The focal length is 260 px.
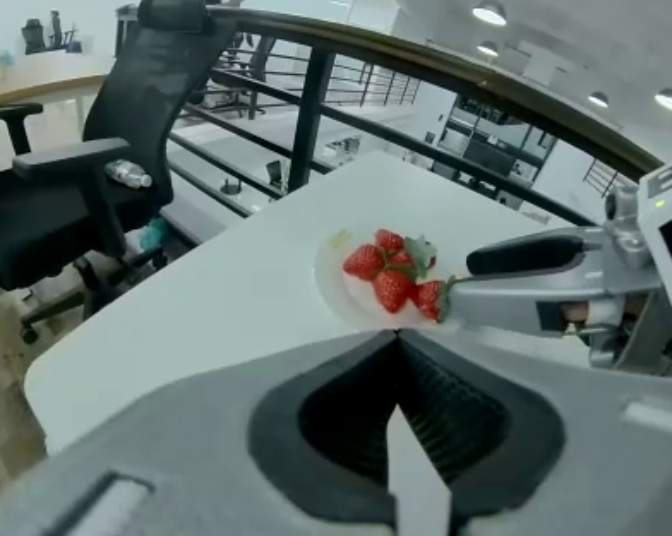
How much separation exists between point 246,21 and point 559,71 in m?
7.106

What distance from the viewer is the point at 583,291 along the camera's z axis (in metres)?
0.103

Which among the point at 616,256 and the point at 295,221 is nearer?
the point at 616,256

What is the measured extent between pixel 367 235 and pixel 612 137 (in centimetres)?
61.6

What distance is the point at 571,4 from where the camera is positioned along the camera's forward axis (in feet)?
5.300

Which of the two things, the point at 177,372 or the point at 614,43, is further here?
the point at 614,43

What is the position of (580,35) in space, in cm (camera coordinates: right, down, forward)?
(446.8, -423.6, 218.6)

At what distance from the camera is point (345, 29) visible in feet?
1.562

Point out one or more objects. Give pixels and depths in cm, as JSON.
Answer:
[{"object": "plate", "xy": [333, 279], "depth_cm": 22.5}]

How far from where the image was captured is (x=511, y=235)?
1.235 ft

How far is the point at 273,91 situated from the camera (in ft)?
2.298

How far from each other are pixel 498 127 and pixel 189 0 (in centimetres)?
763.7

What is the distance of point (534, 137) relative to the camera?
527.0 centimetres

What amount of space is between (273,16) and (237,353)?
852 mm

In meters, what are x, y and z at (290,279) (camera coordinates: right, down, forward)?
(-0.038, 0.010, 0.222)

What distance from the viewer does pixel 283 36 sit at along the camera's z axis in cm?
56.2

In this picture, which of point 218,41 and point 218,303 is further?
point 218,41

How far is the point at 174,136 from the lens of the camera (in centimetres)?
107.2
